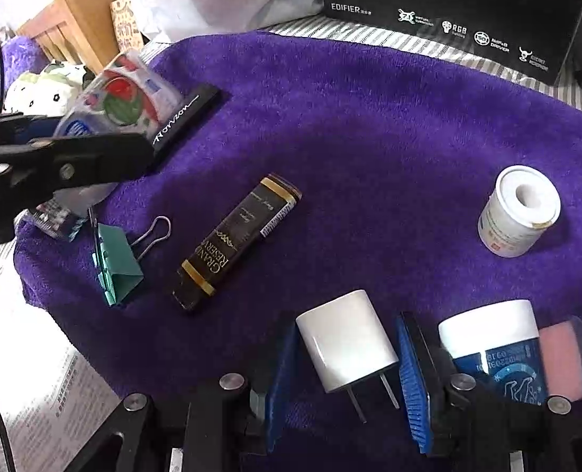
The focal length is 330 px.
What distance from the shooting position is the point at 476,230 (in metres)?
0.130

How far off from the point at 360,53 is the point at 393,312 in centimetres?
14.0

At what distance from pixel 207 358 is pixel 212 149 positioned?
12.2cm

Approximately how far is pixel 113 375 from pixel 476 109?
0.226 metres

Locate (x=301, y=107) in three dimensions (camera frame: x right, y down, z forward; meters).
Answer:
(0.004, -0.079, 0.189)

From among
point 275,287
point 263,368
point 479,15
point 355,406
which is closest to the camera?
point 263,368

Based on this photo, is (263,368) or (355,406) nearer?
(263,368)

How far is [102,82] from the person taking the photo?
0.106 m

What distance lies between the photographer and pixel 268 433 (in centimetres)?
6.8

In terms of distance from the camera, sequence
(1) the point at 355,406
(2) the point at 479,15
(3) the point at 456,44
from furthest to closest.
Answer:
(3) the point at 456,44
(2) the point at 479,15
(1) the point at 355,406

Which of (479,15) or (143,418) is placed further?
(479,15)

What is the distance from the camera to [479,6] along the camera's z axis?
0.513 feet

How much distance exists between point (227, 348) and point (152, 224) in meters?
0.086

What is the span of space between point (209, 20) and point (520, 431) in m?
0.339

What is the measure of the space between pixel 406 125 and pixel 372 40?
113 mm

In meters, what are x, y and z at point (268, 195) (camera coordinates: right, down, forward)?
(-0.011, -0.019, 0.153)

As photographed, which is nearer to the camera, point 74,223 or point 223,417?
point 223,417

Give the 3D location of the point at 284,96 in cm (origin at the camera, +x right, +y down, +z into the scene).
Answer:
(-0.6, -8.9, 19.6)

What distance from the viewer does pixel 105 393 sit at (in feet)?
0.471

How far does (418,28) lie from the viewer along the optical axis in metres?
0.207

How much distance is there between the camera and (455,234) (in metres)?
0.132

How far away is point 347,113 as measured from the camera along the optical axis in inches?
7.01

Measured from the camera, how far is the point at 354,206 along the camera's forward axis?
150 mm
